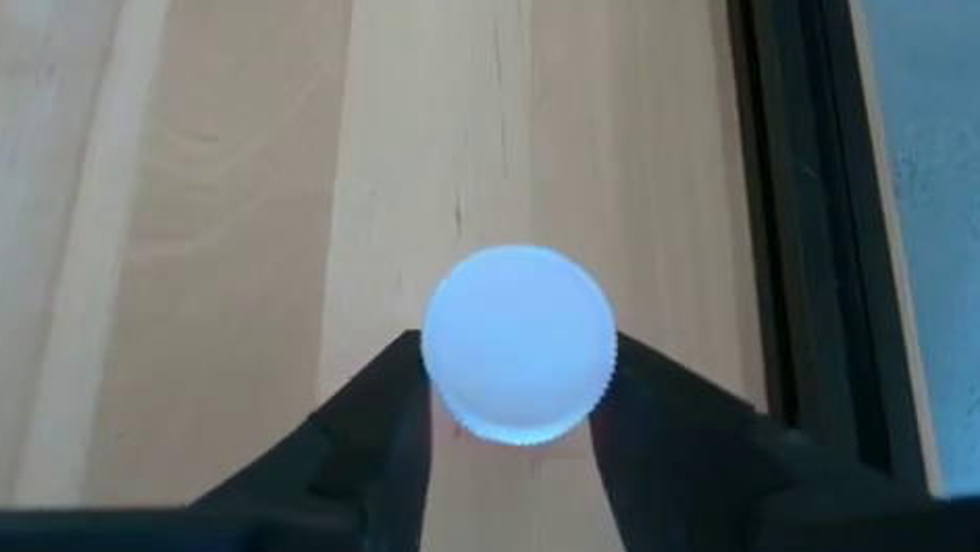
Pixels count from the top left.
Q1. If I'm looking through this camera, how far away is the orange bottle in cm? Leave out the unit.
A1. 8.7

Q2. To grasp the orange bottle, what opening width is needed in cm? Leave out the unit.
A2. 2.5

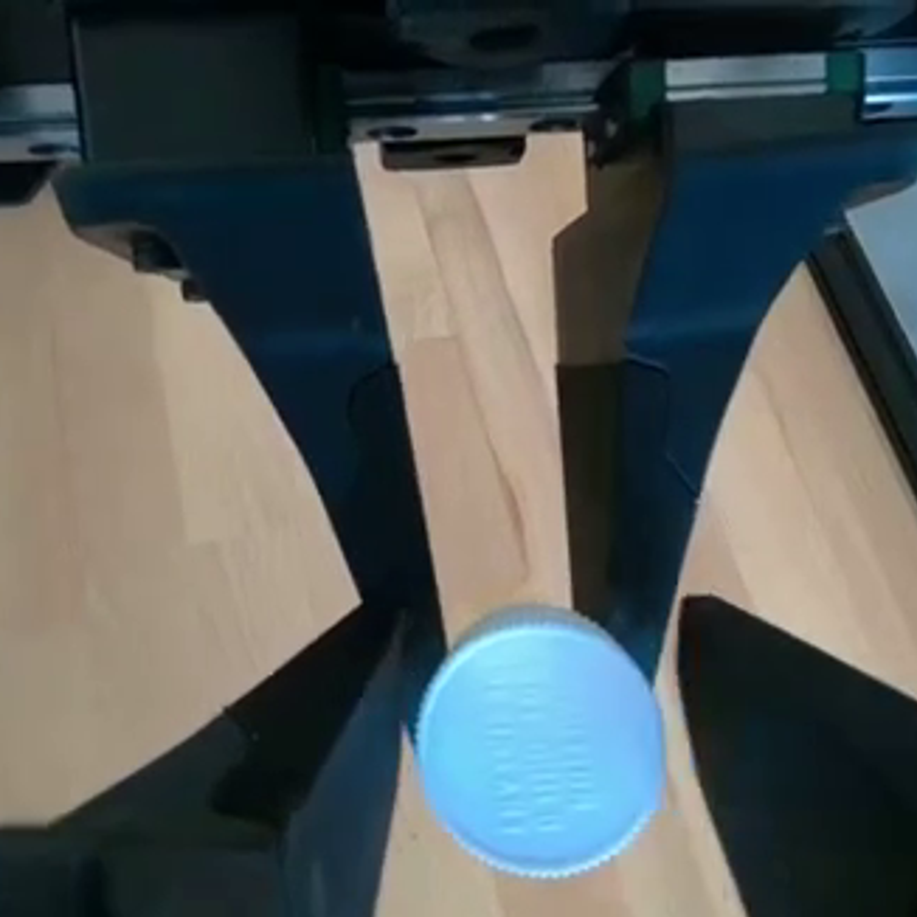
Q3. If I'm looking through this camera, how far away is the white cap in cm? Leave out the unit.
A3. 9.1

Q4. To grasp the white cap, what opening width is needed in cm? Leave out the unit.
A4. 2.6

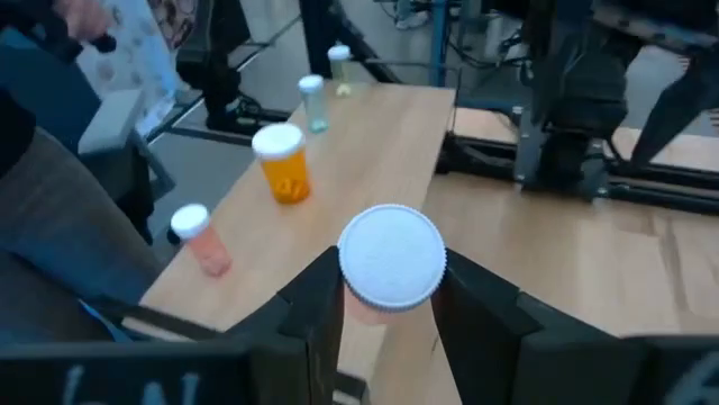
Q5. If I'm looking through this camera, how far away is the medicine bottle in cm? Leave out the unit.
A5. 8.6

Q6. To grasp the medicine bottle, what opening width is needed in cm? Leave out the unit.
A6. 2.5

